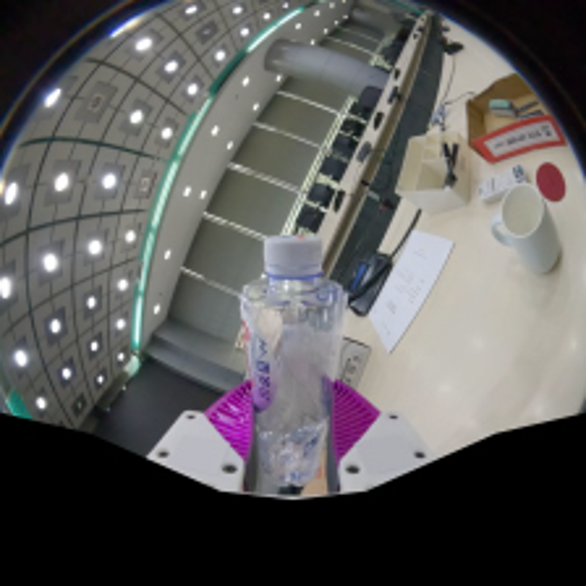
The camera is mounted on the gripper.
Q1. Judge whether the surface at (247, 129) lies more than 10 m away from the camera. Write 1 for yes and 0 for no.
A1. 0

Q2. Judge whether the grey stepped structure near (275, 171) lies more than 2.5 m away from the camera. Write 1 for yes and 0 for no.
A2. 1

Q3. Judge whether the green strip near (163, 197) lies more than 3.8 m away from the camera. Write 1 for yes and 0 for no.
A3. 0

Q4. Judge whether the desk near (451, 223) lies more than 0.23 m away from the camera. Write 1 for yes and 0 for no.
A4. 1

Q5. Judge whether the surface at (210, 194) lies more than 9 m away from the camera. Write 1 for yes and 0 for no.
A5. 0

